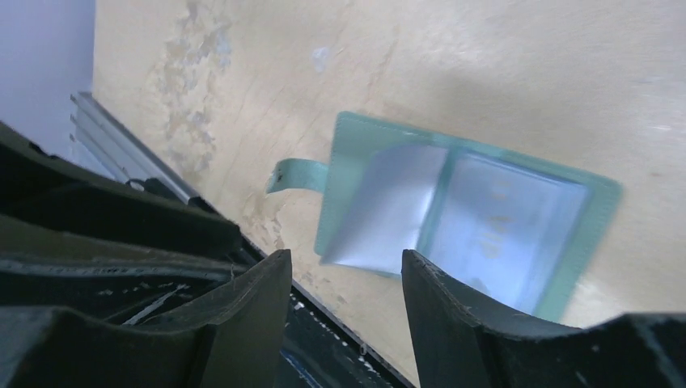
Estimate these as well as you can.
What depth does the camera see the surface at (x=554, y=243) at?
0.192 m
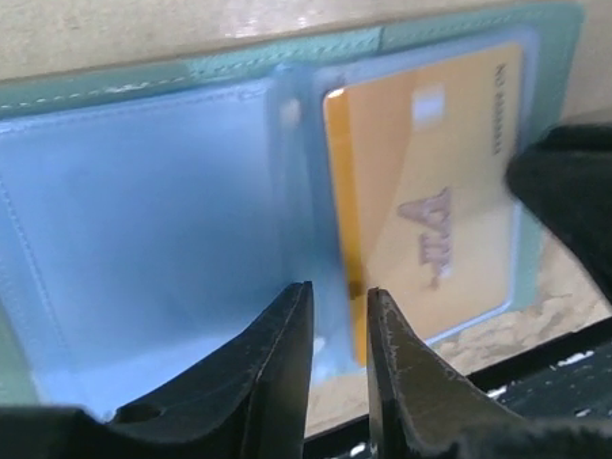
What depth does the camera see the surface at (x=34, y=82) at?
0.115 m
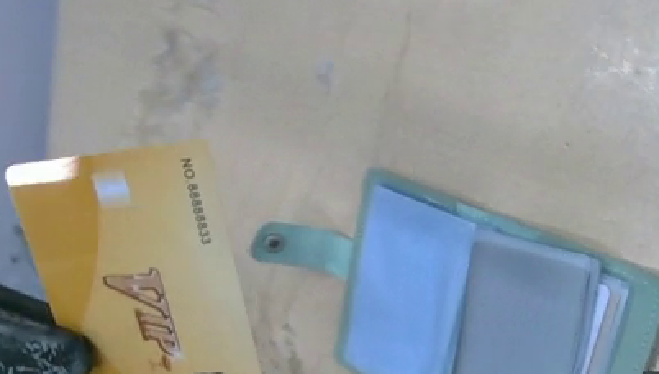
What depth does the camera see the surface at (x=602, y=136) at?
0.258 m
